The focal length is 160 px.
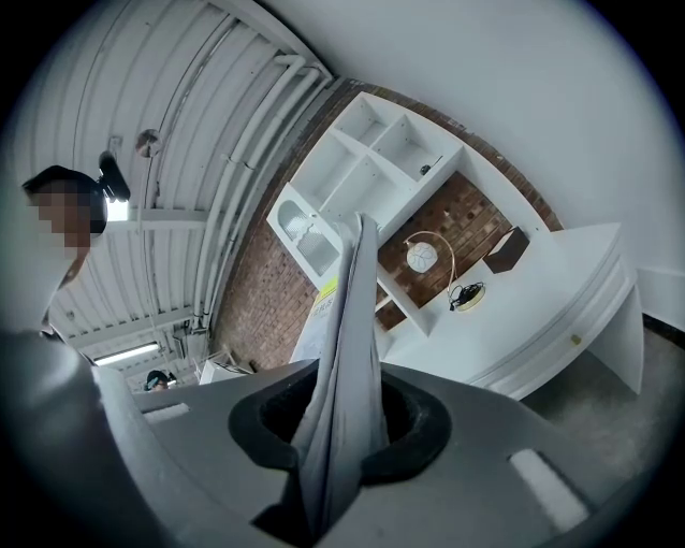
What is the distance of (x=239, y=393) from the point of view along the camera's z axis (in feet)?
0.174

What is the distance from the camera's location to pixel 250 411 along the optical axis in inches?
1.81

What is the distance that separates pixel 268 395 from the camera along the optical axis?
56 millimetres

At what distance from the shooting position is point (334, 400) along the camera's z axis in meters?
0.071

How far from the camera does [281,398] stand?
0.062m

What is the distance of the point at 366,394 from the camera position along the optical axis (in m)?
0.071

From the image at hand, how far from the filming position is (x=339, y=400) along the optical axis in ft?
0.227

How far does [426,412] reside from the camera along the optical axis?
5.0cm

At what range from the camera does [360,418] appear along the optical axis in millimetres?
65
